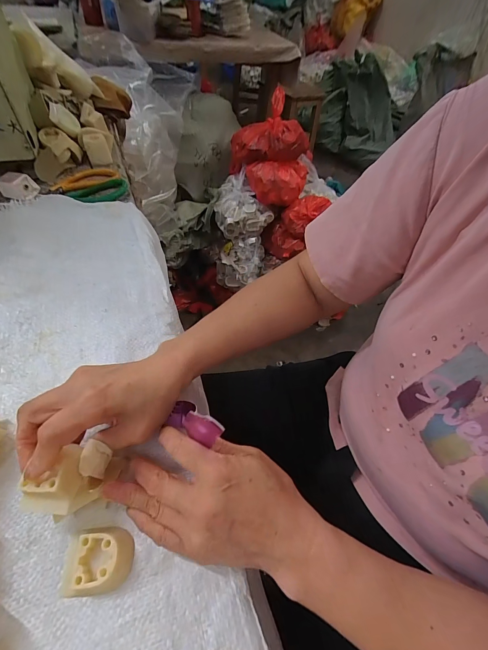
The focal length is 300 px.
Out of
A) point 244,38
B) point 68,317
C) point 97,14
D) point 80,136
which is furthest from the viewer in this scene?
point 244,38

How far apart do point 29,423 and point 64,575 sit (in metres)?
0.110

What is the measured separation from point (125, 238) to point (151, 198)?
630mm

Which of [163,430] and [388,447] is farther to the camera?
[388,447]

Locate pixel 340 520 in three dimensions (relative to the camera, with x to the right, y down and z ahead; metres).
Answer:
(0.101, 0.205, 0.318)

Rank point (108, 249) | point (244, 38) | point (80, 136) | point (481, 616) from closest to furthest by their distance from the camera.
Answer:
point (481, 616) < point (108, 249) < point (80, 136) < point (244, 38)

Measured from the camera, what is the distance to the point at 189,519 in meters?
0.205

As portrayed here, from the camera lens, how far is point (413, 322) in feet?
0.769

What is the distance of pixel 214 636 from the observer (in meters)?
0.203

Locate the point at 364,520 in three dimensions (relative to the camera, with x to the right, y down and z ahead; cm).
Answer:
(12.4, 20.3, 31.4)

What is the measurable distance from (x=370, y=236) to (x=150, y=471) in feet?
0.845

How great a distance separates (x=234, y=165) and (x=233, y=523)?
1.269m

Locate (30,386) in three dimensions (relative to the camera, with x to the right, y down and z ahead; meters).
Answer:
(-0.209, 0.060, 0.298)

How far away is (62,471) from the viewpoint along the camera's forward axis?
8.40 inches

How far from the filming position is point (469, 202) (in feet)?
0.648

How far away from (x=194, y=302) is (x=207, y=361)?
1.032 meters

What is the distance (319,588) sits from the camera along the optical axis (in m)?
0.197

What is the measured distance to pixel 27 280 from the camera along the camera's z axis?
1.213 ft

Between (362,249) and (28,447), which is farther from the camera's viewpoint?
(362,249)

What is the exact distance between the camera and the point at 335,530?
21.5 cm

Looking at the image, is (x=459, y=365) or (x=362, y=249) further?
(x=362, y=249)

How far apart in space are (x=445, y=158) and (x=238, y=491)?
26.4 centimetres

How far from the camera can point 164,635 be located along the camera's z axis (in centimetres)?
20.2
